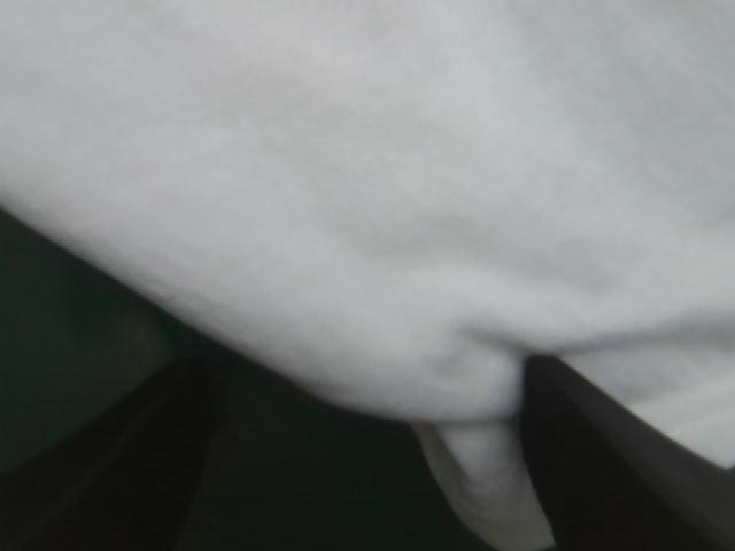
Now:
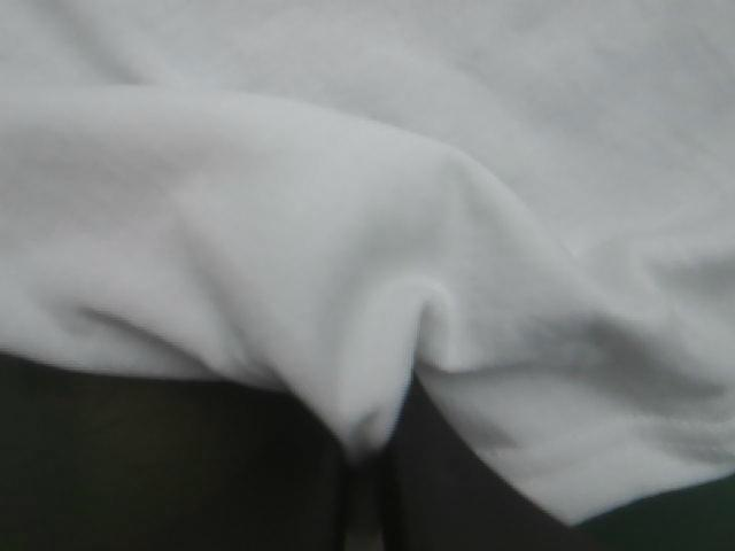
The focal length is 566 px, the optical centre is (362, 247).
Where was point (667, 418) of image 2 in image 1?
out of view
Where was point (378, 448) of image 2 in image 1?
on the gripper
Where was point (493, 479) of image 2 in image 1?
on the gripper
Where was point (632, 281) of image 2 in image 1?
out of view
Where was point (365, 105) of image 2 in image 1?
out of view
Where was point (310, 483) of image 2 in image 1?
on the gripper
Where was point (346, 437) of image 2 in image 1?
on the gripper
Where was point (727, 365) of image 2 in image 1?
out of view
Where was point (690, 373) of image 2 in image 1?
out of view
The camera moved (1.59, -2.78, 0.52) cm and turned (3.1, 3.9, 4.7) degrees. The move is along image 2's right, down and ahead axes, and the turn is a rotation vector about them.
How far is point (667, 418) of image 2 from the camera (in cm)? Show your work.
Same point in image 1: out of view, so can't triangulate
Depth ≈ 11.9 cm
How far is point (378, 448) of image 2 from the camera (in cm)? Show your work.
Same point in image 1: it moves with the camera, so can't triangulate
Depth ≈ 10.0 cm
